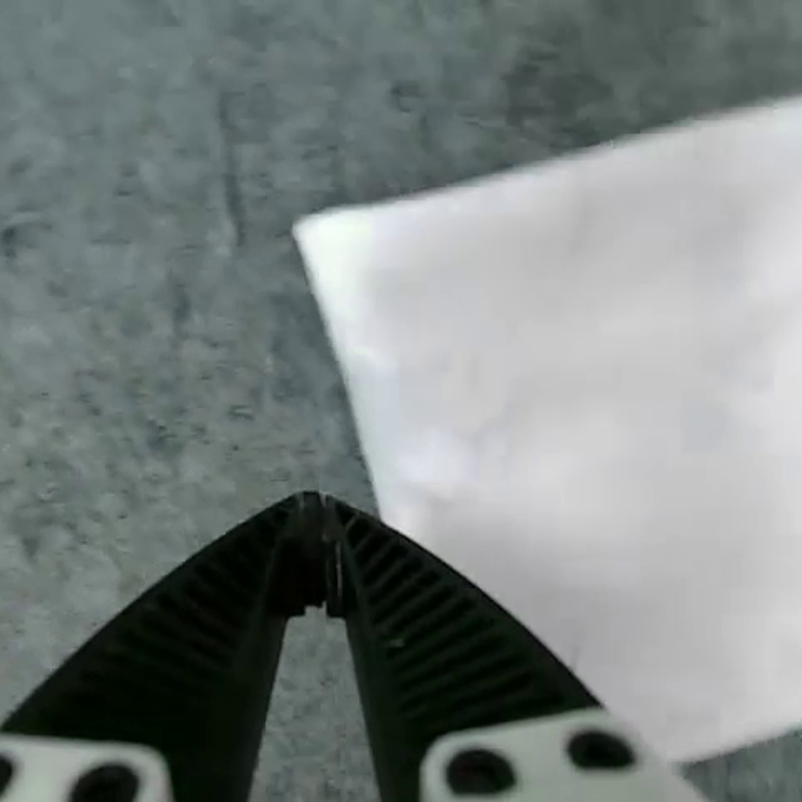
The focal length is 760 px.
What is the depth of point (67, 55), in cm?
17.5
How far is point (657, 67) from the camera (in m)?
0.187
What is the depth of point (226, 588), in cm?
10.5
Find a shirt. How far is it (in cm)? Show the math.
Location: (624, 403)
Opposite edges: (599, 147), (747, 744)
Size in the image = √((747 - 599)² + (744 - 147)²) = 615 px
True size ≈ 16.5 cm
Depth = focal length × true size / size in the image = 760 × 16.5 / 615 = 20.4 cm
